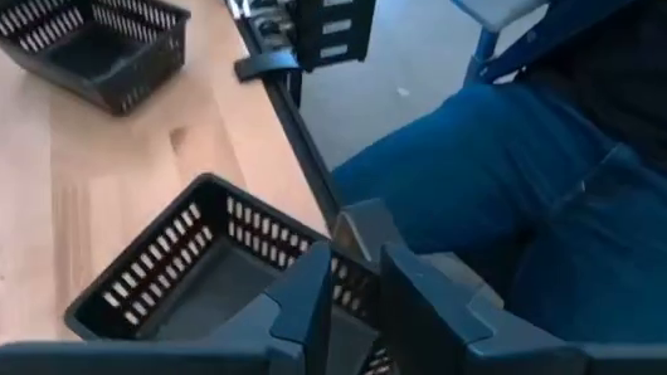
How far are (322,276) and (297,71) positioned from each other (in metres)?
0.346

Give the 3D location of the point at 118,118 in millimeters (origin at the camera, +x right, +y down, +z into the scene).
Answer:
(-189, -60, 349)

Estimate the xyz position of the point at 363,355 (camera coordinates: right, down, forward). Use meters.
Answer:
(0.018, 0.103, 0.247)

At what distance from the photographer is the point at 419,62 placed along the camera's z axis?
134.2cm

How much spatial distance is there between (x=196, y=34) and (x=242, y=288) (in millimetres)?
292

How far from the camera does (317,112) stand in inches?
46.17

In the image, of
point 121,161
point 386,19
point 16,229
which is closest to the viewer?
point 16,229

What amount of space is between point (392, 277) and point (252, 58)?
1.150ft

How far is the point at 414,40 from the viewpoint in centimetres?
140.9

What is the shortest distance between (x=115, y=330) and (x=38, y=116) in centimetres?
22.9

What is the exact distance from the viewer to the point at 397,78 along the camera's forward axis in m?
1.284

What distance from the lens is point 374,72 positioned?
129.7 centimetres

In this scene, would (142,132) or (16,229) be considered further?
(142,132)

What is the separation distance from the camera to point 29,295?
254 mm

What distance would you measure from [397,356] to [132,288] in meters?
0.195

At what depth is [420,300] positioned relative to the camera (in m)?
0.073

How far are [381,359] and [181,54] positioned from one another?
318 millimetres

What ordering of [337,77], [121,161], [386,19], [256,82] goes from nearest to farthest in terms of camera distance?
[121,161], [256,82], [337,77], [386,19]

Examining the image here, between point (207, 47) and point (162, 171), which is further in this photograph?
point (207, 47)

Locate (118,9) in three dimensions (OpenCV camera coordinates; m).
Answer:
(-0.215, -0.179, 0.398)

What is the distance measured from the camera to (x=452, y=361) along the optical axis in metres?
0.061

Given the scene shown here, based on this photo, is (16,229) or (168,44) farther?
(168,44)

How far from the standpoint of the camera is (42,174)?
1.016 ft
